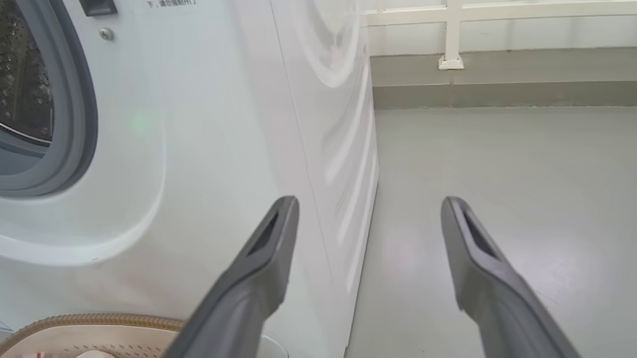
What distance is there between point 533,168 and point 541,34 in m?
0.59

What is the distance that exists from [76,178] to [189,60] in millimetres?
205

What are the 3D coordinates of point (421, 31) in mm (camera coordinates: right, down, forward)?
(322, -465, 1107)

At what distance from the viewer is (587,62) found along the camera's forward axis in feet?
3.17

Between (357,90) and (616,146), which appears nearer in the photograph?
(357,90)

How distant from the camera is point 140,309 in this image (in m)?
0.43

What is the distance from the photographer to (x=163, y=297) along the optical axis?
403mm

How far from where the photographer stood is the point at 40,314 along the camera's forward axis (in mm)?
515

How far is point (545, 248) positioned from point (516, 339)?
24.53 inches

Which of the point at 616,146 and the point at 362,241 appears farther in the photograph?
the point at 616,146

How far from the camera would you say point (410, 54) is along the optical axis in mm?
1163

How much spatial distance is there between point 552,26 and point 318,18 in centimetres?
106.4

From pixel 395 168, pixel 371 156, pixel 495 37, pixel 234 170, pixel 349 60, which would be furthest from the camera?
pixel 495 37

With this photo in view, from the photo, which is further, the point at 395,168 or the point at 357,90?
the point at 395,168

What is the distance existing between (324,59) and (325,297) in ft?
0.81

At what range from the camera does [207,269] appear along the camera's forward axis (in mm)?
351

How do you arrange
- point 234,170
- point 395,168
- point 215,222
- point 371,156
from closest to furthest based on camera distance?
point 234,170 → point 215,222 → point 371,156 → point 395,168

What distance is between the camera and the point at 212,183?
0.28 meters

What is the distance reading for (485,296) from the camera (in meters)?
0.07

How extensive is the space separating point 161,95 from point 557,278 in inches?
23.12

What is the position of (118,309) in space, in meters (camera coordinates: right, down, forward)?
(-0.234, 0.154, 0.444)

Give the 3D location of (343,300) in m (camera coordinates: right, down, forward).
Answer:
(0.030, 0.154, 0.457)

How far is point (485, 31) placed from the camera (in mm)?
1106
